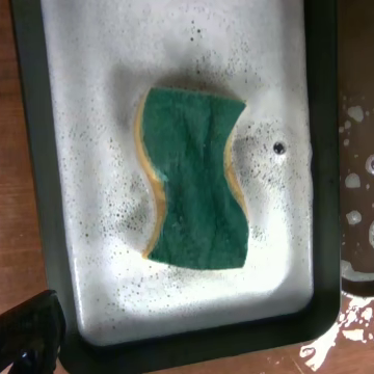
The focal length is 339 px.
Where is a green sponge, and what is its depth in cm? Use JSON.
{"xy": [195, 178], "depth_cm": 21.9}
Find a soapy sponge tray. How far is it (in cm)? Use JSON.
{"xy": [77, 124], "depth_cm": 22.0}
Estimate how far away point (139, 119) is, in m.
0.215
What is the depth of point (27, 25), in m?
0.204
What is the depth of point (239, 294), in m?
0.258
